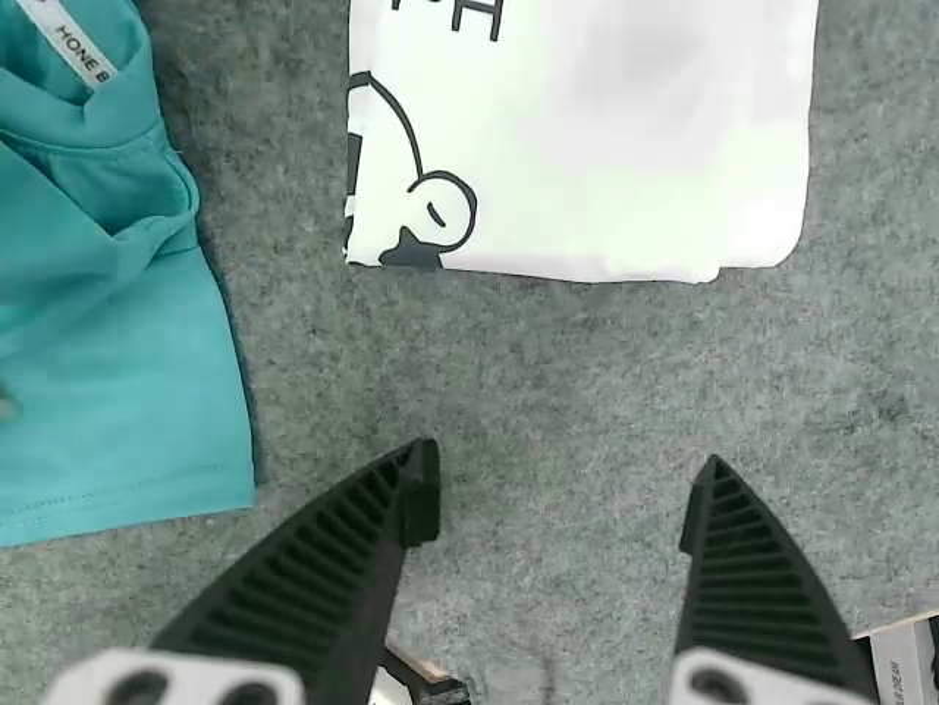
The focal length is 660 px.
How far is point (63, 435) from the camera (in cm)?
24.9
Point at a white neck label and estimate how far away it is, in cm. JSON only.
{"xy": [79, 46], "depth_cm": 20.4}
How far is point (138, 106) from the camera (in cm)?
21.0
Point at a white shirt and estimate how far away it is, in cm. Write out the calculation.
Location: (616, 134)
Opposite edges: (348, 141), (809, 141)
Span in pixels = 809 - 348 = 461 px
True span ≈ 15.8 cm
Distance = focal length * true span / span in pixels = 660 * 15.8 / 461 = 22.6 cm
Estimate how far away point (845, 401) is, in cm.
27.7
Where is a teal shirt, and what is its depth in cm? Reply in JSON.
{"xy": [101, 338], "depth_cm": 24.3}
